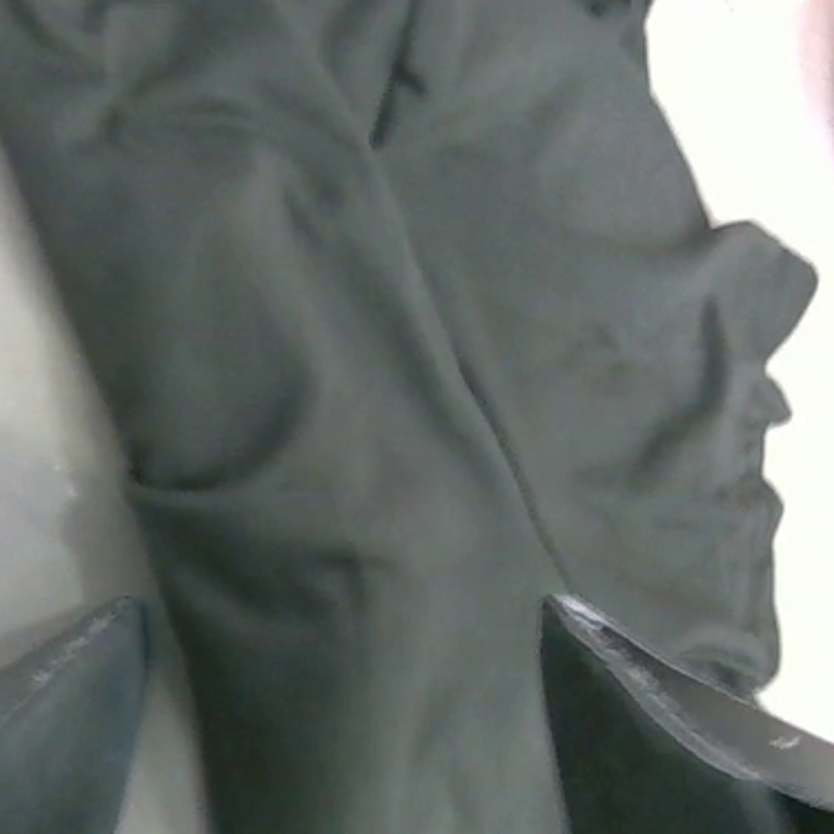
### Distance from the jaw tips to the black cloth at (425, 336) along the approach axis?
2.4 in.

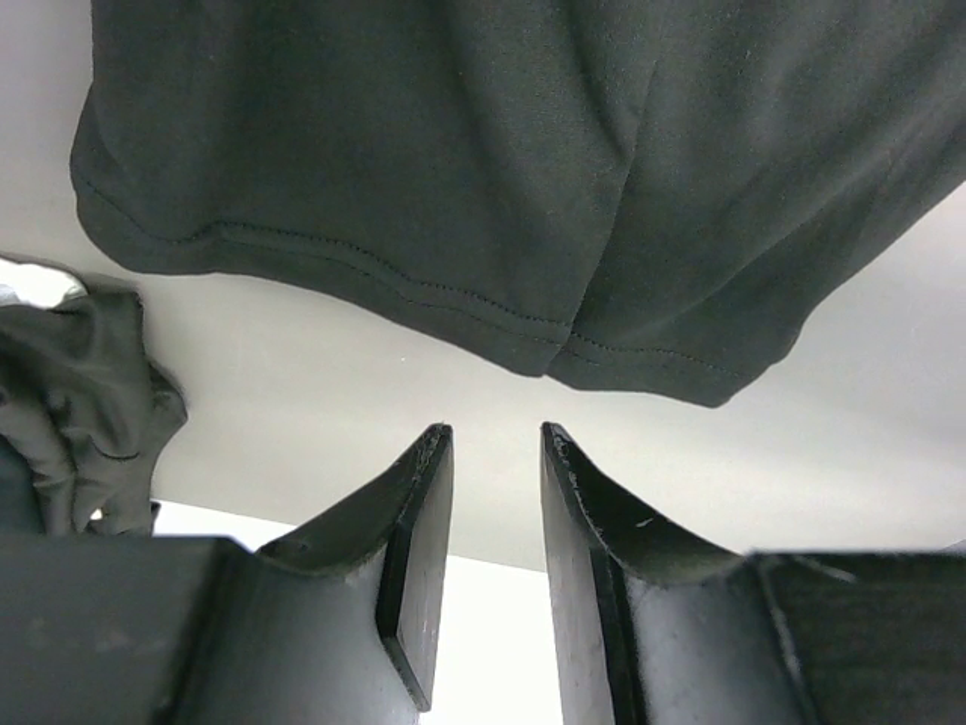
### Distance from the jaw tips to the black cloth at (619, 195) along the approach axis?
1.7 in.

